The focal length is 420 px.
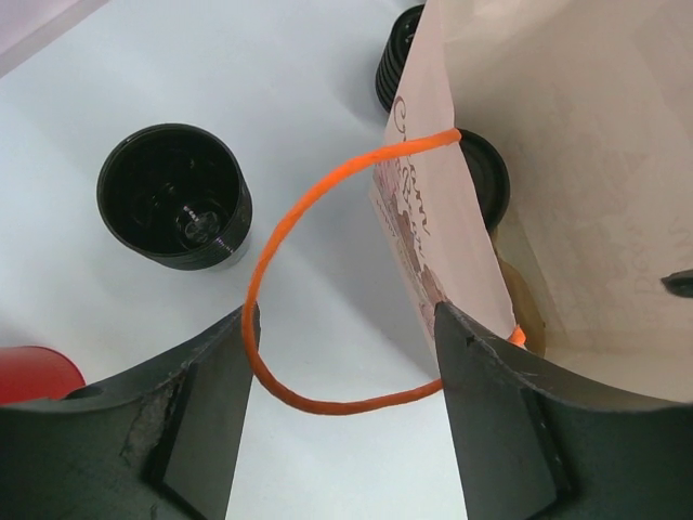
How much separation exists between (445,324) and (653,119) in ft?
0.663

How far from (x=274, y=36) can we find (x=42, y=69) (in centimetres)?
23.0

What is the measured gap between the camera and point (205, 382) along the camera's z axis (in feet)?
0.309

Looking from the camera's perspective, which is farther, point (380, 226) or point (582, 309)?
point (380, 226)

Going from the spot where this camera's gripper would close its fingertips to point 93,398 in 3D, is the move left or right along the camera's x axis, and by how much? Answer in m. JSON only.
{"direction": "left", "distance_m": 0.041}

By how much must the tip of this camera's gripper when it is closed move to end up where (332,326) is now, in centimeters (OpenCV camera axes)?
(-1.4, 4.2, 24.9)

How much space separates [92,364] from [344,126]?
0.327 m

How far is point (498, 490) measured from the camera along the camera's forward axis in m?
0.087

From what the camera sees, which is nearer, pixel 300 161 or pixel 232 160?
pixel 232 160

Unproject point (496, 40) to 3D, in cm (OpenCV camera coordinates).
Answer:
(8.0, -12.2, 22.9)

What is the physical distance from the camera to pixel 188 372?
87 millimetres

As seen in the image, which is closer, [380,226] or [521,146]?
[521,146]

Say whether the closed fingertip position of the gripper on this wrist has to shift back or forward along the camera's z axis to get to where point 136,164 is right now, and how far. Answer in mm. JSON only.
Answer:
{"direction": "forward", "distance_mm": 133}

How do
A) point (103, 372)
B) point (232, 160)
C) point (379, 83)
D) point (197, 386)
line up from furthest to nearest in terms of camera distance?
point (379, 83) → point (103, 372) → point (232, 160) → point (197, 386)

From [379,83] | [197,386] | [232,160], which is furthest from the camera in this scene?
[379,83]

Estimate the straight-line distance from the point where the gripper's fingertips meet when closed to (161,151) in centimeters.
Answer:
21.0

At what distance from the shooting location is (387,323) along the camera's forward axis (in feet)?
1.326

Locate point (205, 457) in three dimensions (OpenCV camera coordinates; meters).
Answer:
(-0.033, 0.044, 0.095)

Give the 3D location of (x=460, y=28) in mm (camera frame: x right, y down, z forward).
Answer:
(54, -114, 204)

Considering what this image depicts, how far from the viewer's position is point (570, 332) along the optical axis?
366mm

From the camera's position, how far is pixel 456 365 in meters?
0.119

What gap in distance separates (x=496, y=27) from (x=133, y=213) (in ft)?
0.833

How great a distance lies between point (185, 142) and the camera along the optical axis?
28.4cm

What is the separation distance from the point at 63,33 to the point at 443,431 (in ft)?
1.784

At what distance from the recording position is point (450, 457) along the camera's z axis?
38.9cm

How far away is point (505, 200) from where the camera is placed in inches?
11.90

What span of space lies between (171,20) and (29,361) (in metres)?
0.352
